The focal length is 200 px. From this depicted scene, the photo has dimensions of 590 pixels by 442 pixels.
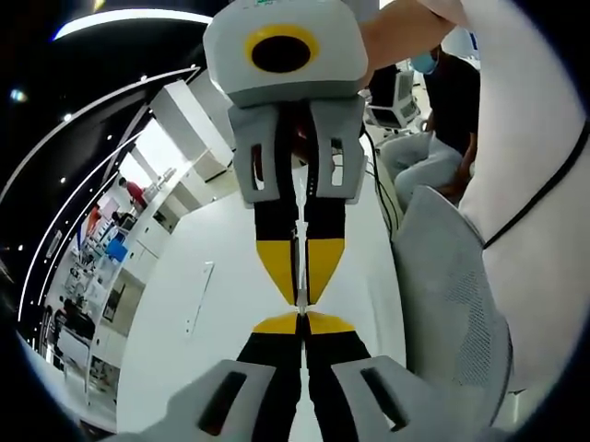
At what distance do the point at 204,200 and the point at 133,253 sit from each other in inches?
60.42

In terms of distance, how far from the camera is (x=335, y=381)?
47mm

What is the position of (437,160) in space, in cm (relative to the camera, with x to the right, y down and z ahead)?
(62.3, -27.6, 69.0)

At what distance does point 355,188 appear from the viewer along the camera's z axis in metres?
0.100

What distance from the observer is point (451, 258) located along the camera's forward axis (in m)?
0.219

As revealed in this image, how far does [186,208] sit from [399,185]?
10.719ft

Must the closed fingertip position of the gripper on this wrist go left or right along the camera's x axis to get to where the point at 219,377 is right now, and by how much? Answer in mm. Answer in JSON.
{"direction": "left", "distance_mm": 24}

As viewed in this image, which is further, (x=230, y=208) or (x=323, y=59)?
(x=230, y=208)

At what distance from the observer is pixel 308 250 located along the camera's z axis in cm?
11.0

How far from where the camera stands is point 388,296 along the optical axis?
0.329 metres

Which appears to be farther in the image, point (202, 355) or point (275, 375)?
point (202, 355)

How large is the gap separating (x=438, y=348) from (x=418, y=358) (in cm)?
4.6

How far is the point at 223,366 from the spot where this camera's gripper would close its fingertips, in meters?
0.077

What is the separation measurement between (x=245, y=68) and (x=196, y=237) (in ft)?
3.092

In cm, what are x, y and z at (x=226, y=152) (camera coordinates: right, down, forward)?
(-170.4, -161.4, 411.7)

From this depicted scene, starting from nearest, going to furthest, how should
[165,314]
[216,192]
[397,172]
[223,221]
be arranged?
1. [165,314]
2. [223,221]
3. [397,172]
4. [216,192]

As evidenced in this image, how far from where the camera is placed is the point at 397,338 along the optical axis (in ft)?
0.868

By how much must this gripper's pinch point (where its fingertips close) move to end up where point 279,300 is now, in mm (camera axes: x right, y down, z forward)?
(-44, 136, 309)

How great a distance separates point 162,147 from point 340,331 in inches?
226.25

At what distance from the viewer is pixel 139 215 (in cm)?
300.7

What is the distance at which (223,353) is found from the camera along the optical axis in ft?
1.254

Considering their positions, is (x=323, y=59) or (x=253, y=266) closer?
(x=323, y=59)

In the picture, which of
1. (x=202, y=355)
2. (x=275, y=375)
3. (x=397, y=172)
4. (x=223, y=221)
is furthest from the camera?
(x=397, y=172)

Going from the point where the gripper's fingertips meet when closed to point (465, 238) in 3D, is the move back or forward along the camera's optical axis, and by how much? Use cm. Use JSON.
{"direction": "forward", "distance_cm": 7.1}

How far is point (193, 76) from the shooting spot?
10.755 ft

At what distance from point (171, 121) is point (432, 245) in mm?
4664

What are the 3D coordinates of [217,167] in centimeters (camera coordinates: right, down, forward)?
(-179.8, -119.2, 387.6)
